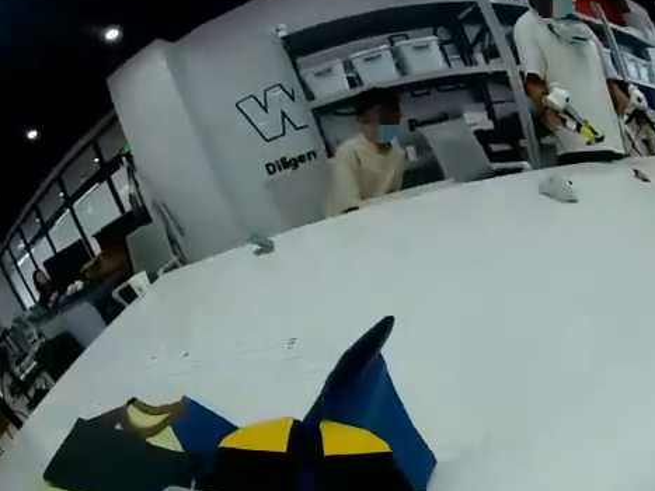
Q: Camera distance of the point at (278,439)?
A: About 0.082 meters.
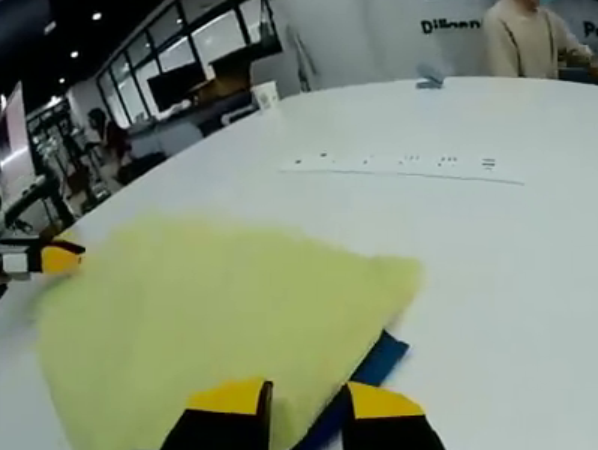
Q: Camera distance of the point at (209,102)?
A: About 2.123 meters.
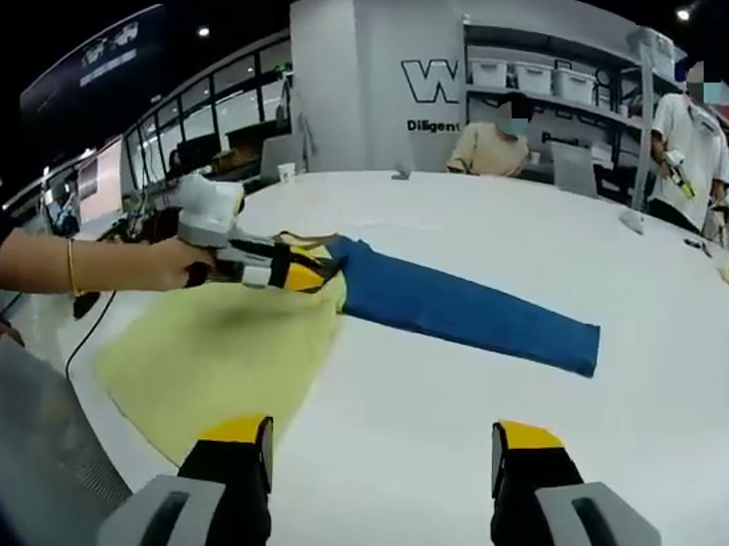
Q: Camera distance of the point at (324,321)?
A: About 0.304 meters.
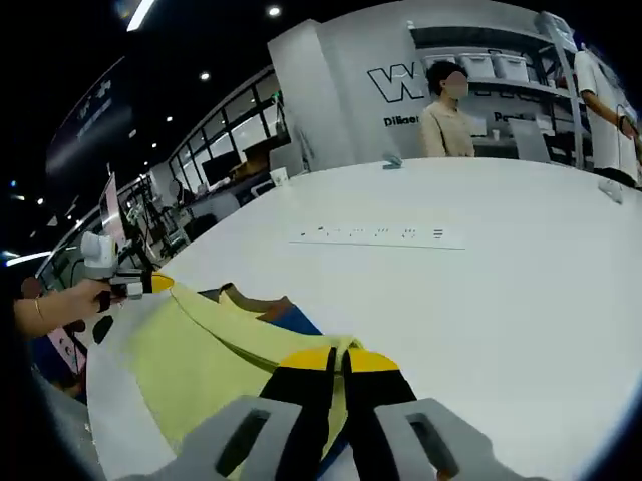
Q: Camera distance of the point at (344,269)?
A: About 0.269 meters.
